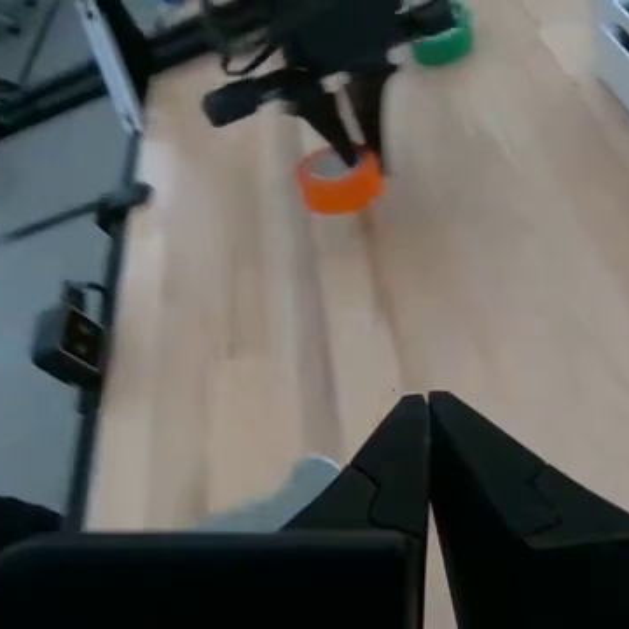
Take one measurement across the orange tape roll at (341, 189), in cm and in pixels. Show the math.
Real span ≈ 5.9 cm
Edges: (299, 185), (380, 174)
Span in the image = √((380 − 299)² + (185 − 174)²) = 82 px
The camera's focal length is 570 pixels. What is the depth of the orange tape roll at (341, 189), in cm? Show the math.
Depth = focal length × real span ÷ span in the image = 570 × 5.9 ÷ 82 = 41.0 cm
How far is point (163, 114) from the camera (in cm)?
64.6
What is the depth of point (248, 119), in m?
0.583
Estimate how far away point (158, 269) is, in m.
0.497
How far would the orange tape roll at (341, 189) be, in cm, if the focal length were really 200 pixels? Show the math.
Depth = focal length × real span ÷ span in the image = 200 × 5.9 ÷ 82 = 14.4 cm
